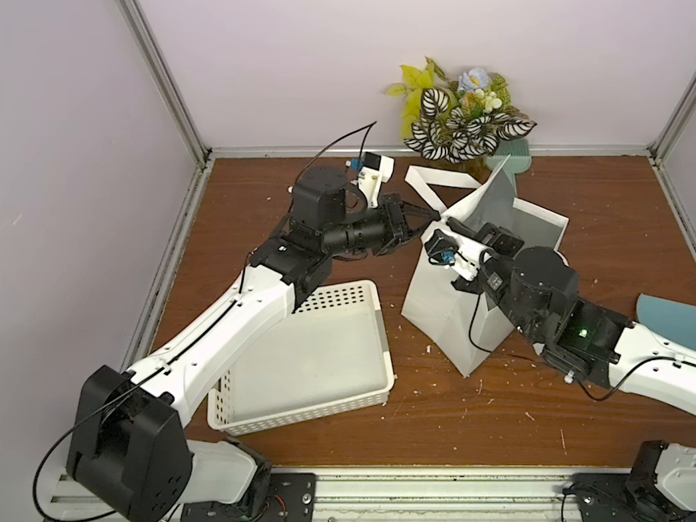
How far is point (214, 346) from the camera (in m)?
0.476
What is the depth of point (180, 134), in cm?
117.9
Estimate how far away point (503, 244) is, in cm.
63.4
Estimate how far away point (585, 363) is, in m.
0.534
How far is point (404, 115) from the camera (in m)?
1.048
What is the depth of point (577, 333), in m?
0.551
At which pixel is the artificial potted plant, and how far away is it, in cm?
(463, 119), 94.7 cm
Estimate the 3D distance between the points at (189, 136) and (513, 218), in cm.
82.0
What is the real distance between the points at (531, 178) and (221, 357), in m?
0.886
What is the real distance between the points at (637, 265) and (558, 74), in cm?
44.8
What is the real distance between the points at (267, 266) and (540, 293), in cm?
31.2
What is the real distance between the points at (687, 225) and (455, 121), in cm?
64.9
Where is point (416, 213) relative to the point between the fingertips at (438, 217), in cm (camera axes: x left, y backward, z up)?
3.4, 1.4, 0.7
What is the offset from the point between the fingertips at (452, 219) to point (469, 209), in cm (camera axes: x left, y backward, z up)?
-3.3, -5.2, 1.2
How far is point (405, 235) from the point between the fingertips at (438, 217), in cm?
7.8
